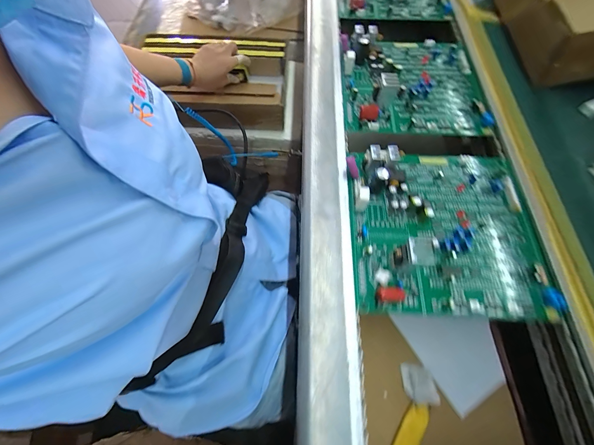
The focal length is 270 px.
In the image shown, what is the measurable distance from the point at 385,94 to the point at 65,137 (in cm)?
32.3

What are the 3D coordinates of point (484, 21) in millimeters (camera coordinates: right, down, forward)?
(293, -315, 420)

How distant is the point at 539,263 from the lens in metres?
0.259

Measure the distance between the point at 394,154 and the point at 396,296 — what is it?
145mm

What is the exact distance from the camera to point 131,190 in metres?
0.180

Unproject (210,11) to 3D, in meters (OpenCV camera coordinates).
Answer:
(-0.262, -0.639, 0.811)

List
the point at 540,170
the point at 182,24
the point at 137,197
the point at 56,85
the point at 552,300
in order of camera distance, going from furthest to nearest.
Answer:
the point at 182,24 → the point at 540,170 → the point at 552,300 → the point at 137,197 → the point at 56,85

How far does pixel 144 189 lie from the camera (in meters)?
0.189

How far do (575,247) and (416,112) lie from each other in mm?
218

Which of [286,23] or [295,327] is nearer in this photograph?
[295,327]

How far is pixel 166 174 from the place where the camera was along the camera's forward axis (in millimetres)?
209

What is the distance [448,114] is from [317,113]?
0.548 ft

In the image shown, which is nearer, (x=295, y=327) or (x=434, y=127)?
(x=434, y=127)

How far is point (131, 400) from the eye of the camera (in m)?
0.312

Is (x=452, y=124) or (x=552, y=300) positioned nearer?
(x=552, y=300)

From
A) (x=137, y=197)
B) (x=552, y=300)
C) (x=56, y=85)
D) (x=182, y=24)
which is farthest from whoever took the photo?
(x=182, y=24)

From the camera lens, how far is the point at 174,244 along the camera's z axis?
0.219 meters

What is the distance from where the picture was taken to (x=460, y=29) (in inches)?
16.70

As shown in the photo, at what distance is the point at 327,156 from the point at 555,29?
0.992ft

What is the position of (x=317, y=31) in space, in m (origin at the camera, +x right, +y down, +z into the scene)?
(0.030, -0.287, 0.401)

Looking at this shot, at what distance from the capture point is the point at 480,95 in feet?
1.173

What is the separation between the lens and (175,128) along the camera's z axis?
234 mm

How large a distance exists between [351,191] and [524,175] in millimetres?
197
